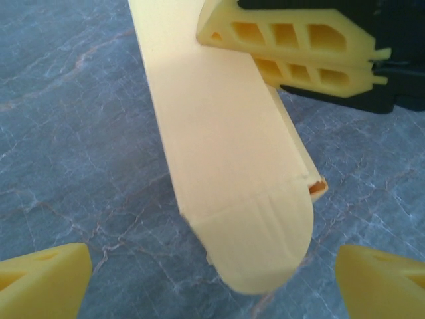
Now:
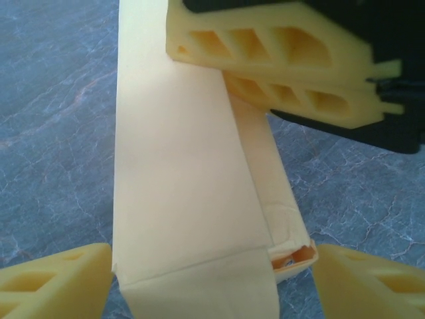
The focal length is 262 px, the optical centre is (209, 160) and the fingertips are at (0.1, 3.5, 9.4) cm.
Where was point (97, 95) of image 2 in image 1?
[98, 62]
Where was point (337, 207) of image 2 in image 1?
[317, 162]
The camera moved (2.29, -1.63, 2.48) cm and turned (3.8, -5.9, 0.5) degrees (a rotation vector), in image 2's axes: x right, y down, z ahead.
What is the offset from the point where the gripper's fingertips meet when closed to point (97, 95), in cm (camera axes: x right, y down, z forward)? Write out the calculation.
Match in image 1: (98, 62)
Lens distortion: small
Without the rotation = (98, 62) rotated by (-3.8, 5.9, -0.5) degrees = (130, 85)
Parallax in x = 130 - 97 = 33 px
Pixels from centre = 130 - 209 = -79 px
Depth = (focal length × move right - pixels from centre × move ahead) / parallax = (262 × 2.29 - (-79) × 2.48) / 33 = (599.98 - (-195.92)) / 33 = 795.9 / 33 = 24.1 cm
Right of the camera = (x - centre x) × depth / focal length = (97 - 209) × 24.1 / 262 = -10.3 cm
Down from the camera = (y - centre y) × depth / focal length = (95 - 160) × 24.1 / 262 = -6.0 cm
From the fingertips = (right, down, depth) - fingertips = (-10.3, -6.0, 24.1) - (0.1, 3.5, 9.4) = (-10.4, -9.5, 14.7) cm
Between the fingers? no
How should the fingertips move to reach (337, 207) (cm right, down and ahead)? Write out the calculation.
Match in image 1: (317, 162)
Lens distortion: small
Without the rotation = (317, 162) rotated by (-3.8, 5.9, -0.5) degrees = (351, 179)
Parallax in y = 179 - 207 = -28 px
Pixels from centre = 179 - 160 = 19 px
Depth = (focal length × move down - pixels from centre × move ahead) / parallax = (262 × (-1.63) - 19 × 2.48) / (-28) = (-427.06 - 47.12) / (-28) = -474.18 / (-28) = 16.9 cm
Right of the camera = (x - centre x) × depth / focal length = (337 - 209) × 16.9 / 262 = 8.3 cm
Down from the camera = (y - centre y) × depth / focal length = (207 - 160) × 16.9 / 262 = 3.0 cm
From the fingertips = (right, down, depth) - fingertips = (8.3, 3.0, 16.9) - (0.1, 3.5, 9.4) = (8.2, -0.5, 7.5) cm
Between the fingers? no
